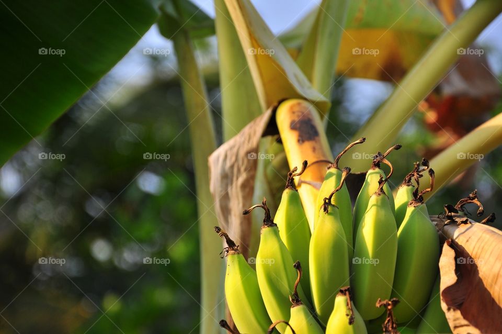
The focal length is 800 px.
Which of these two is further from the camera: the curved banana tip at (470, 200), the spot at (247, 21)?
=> The spot at (247, 21), by depth.
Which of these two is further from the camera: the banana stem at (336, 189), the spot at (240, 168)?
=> The spot at (240, 168), by depth.
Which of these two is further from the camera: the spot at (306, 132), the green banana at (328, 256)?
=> The spot at (306, 132), by depth.
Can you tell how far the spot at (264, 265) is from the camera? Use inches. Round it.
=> That's 28 inches.
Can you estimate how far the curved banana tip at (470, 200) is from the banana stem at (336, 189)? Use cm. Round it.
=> Roughly 13 centimetres in a straight line.
